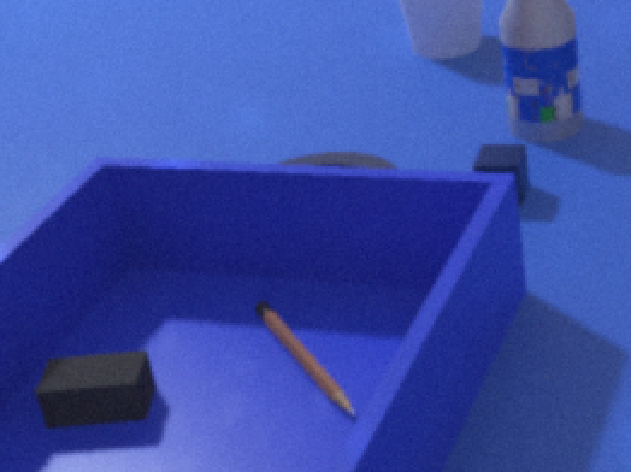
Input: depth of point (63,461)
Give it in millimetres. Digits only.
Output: 724
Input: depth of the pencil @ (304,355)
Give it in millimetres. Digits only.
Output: 756
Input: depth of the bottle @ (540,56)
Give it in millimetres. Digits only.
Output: 922
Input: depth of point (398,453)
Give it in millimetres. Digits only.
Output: 612
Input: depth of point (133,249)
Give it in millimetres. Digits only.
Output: 877
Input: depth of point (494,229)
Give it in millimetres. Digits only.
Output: 730
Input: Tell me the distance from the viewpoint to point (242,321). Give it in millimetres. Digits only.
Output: 811
